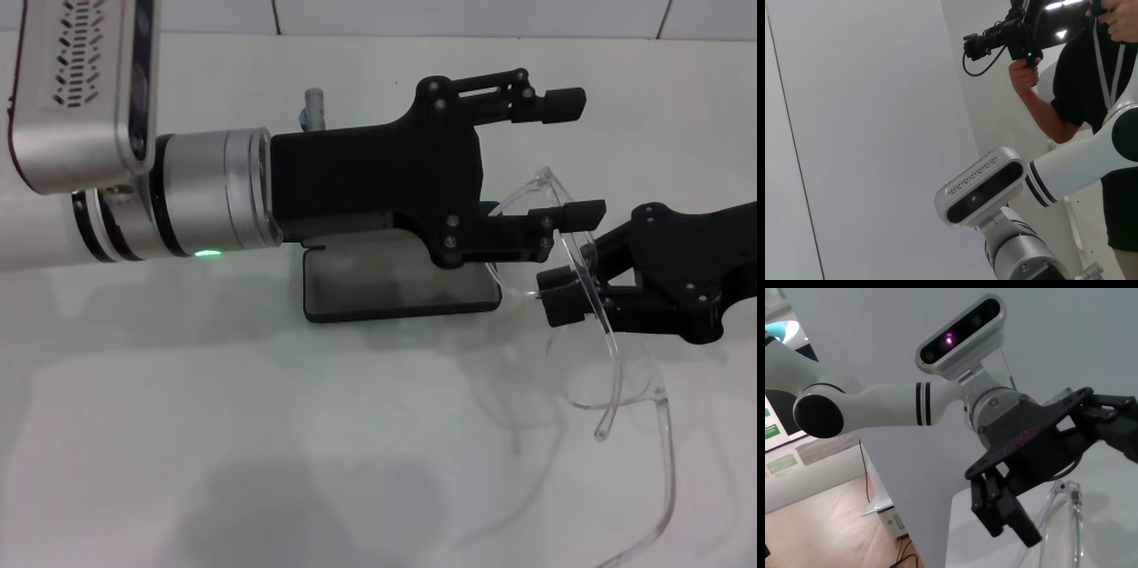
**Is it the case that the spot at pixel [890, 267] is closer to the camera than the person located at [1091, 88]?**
Yes

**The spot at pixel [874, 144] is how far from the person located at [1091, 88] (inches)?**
roughly 21.2 inches

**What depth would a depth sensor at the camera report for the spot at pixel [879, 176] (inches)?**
It's 30.2 inches away.

